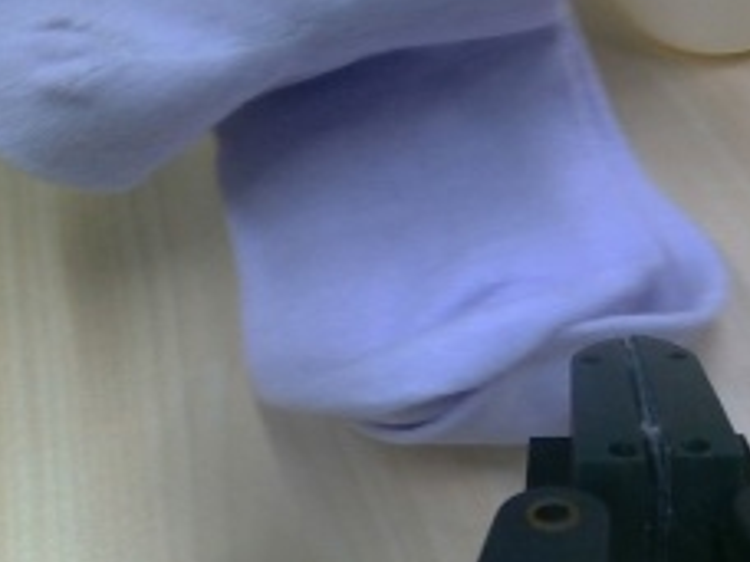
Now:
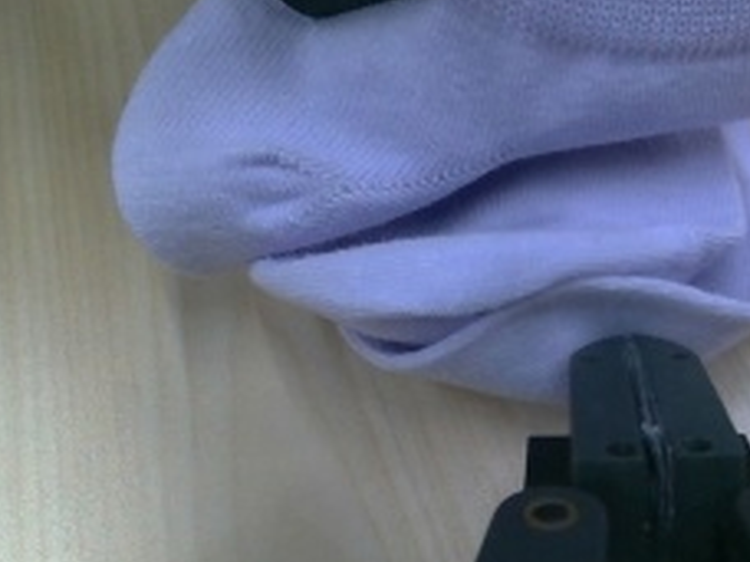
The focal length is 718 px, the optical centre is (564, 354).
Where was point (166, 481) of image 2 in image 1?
[169, 514]
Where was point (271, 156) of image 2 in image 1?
moved
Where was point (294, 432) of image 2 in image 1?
[281, 467]
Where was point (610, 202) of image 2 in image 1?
[543, 258]
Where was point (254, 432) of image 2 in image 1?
[246, 468]
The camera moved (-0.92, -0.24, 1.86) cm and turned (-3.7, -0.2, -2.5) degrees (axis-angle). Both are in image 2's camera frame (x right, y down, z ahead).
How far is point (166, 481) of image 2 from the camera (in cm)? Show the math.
Match in image 1: (169, 514)
Lens distortion: small
Without the rotation = (169, 514) rotated by (3.7, 0.2, 2.5) degrees = (171, 449)
Parallax in y = 449 - 481 = -32 px
Pixels from centre = 449 - 354 = 95 px
Depth = (focal length * move down - pixels from centre * move ahead) / parallax = (718 * (-0.24) - 95 * 1.86) / (-32) = (-172.32 - 176.7) / (-32) = -349.02 / (-32) = 10.9 cm
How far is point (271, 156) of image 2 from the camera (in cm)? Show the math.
Match in image 1: it moved, so can't triangulate
Depth by eye: about 9.5 cm
